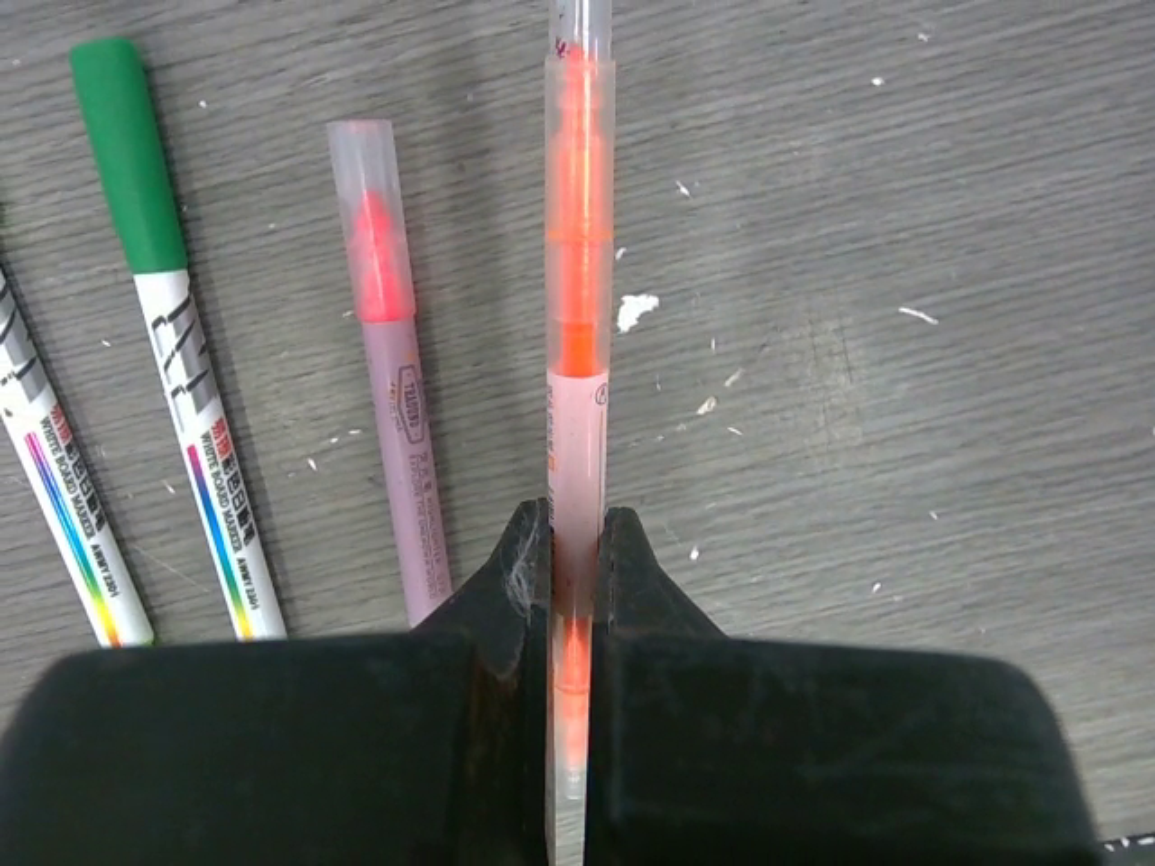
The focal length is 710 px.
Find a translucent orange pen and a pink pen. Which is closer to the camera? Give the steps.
Translucent orange pen: pixel (578, 271), depth ≈ 10.4 cm
Pink pen: pixel (401, 415), depth ≈ 15.2 cm
Depths: 10.4 < 15.2
Closer to the camera: translucent orange pen
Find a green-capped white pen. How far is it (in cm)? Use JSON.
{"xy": [174, 361], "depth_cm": 14.7}
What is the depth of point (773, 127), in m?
0.15
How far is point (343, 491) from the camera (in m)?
0.17
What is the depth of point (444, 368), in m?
0.16
